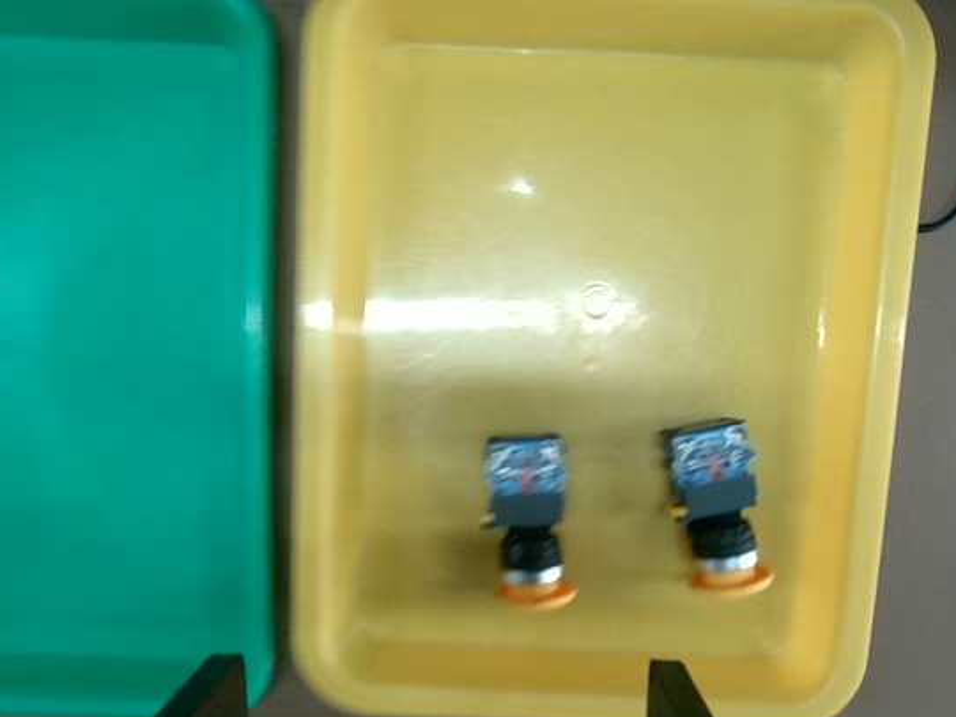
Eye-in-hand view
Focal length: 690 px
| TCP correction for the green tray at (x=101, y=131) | 17.2 cm to the left, 17.9 cm up |
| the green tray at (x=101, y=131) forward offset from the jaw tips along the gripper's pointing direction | 17.6 cm |
